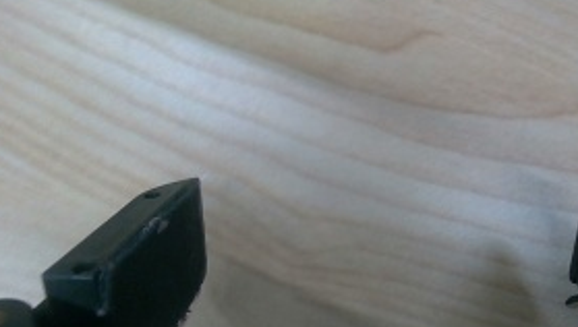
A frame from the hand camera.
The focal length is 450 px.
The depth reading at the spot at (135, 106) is 12.8 cm.
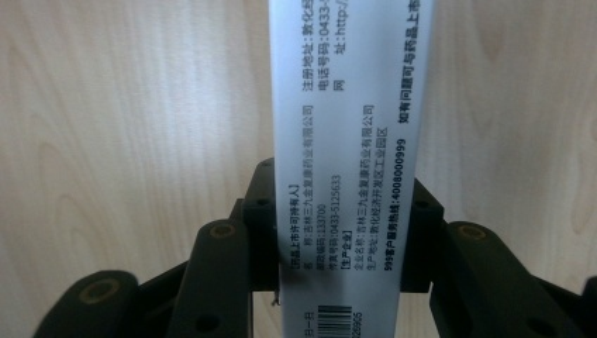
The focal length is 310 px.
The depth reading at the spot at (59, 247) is 18.2 cm.
